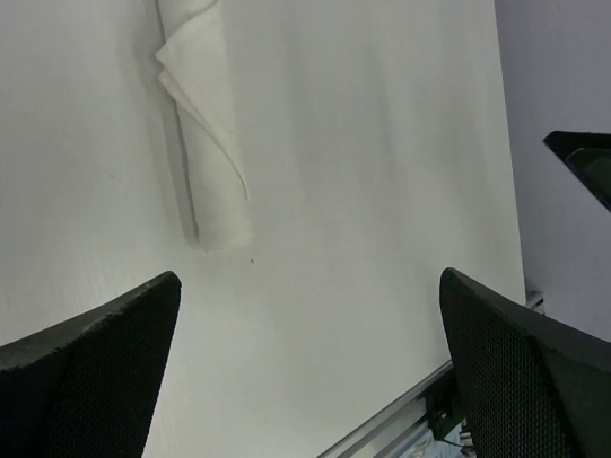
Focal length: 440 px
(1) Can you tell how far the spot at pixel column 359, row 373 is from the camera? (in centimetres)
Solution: approx. 48.3 centimeters
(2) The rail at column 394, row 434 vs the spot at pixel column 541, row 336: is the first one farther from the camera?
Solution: yes
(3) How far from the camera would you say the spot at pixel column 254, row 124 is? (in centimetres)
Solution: approx. 39.6 centimeters
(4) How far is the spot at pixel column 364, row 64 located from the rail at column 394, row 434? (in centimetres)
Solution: approx. 43.0 centimeters
